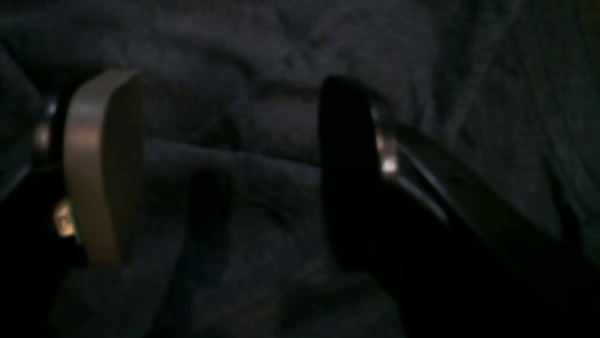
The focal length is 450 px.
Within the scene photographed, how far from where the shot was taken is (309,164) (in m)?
0.20

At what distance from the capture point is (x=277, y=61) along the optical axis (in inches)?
7.98

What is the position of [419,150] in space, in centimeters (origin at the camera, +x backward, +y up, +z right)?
(-8.7, 0.4, 2.1)

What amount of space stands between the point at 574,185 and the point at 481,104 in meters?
0.05

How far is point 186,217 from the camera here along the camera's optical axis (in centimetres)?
20.3

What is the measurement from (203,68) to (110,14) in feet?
0.18

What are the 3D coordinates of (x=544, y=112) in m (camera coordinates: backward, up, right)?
(-0.203, 0.024, 0.099)

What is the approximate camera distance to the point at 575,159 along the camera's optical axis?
20.3 centimetres

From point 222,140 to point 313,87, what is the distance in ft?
0.15

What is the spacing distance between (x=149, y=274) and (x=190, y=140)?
0.210 feet

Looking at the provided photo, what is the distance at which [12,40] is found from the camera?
0.681 ft

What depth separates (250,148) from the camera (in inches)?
8.03

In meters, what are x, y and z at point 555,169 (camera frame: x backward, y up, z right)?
(-0.203, 0.000, 0.102)

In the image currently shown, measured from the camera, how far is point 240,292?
0.657ft

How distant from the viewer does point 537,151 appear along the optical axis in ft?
0.67

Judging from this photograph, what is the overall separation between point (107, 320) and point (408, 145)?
0.564 ft

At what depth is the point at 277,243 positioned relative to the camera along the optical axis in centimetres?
20.2
